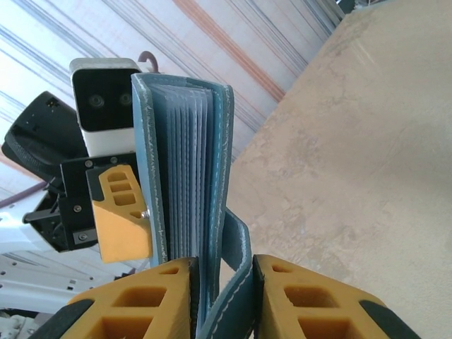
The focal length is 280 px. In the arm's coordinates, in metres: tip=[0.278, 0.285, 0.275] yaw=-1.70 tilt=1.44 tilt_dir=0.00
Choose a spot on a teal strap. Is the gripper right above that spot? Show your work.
Teal strap: pixel (239, 244)
Going straight down, the gripper lands at: (226, 268)
Offset right in the image: about 0.009 m
Offset up in the image: about 0.003 m
Image right, in the arm's axes = (cos(yaw), sin(yaw)) = (cos(-1.70), sin(-1.70)) = (-0.129, -0.992)
Image up, in the arm's axes = (-sin(yaw), cos(yaw)) = (0.992, -0.129)
Move = offset right * image right + offset up * image up = 0.009 * (-0.129, -0.992) + 0.003 * (0.992, -0.129) = (0.002, -0.009) m
Target = tip + move = (0.278, 0.285) + (0.002, -0.009) = (0.280, 0.276) m
Distance to move = sqrt(0.002^2 + (-0.009)^2) = 0.009 m
Lined up (within 0.02 m)? 0.009 < 0.02, so yes
